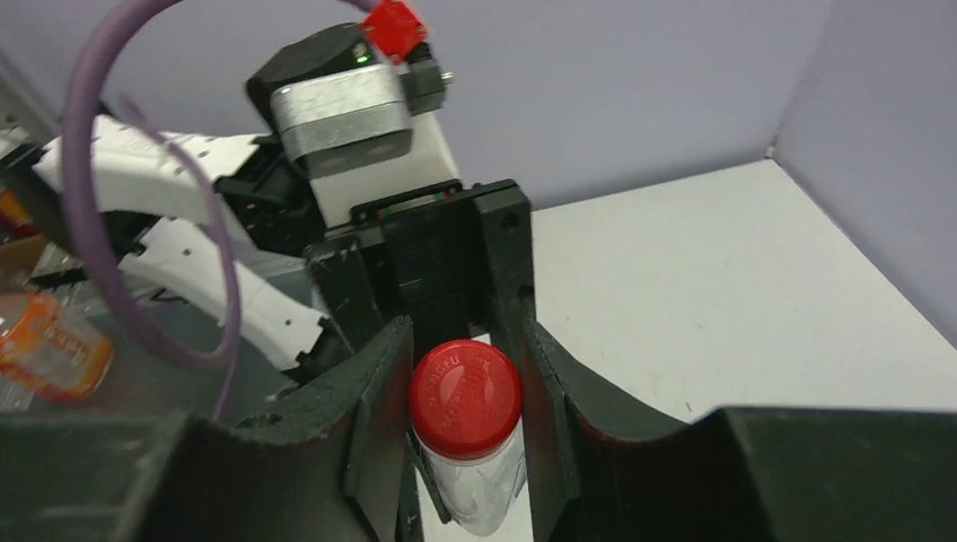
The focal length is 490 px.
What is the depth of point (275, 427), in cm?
6.9
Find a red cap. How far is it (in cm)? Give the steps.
Pixel: (466, 386)
Opposite edges: (464, 340), (464, 460)
Size in pixels = 460 - 340 = 120 px
True size ~ 3.1 cm
Distance = focal length * true size / size in pixels = 490 * 3.1 / 120 = 12.7 cm
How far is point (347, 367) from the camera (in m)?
0.104
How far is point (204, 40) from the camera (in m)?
0.559
